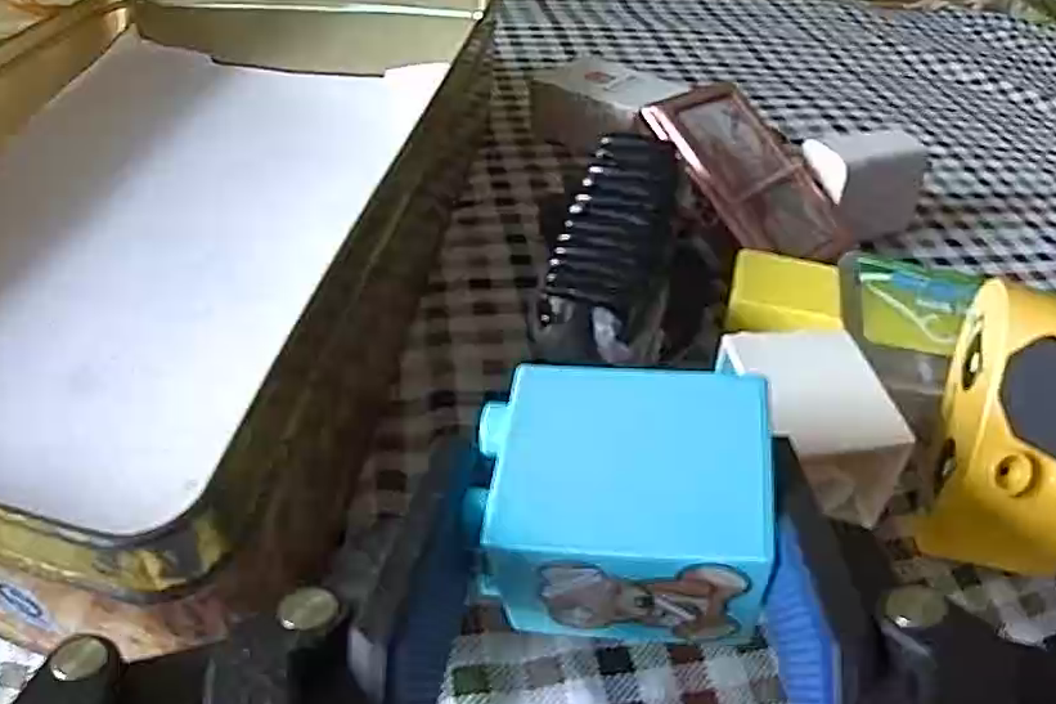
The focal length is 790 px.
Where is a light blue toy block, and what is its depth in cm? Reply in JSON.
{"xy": [630, 503], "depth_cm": 9.8}
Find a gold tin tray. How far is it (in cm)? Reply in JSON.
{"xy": [30, 579], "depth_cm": 8.9}
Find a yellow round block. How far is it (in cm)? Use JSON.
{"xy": [1009, 509], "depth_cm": 13.5}
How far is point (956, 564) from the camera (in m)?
0.156
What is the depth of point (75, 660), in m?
0.061
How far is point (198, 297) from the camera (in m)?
0.198
